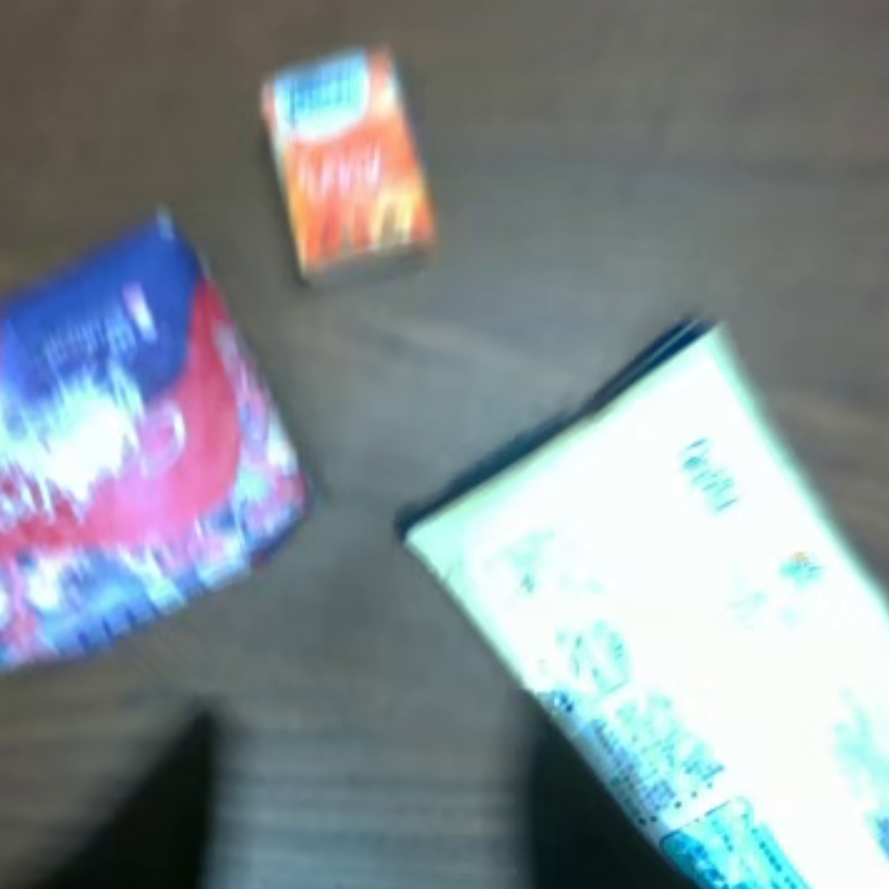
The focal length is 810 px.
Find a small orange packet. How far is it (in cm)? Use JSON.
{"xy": [345, 153], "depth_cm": 30.5}
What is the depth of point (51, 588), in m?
0.273
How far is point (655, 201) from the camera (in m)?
0.328
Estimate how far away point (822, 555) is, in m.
0.278
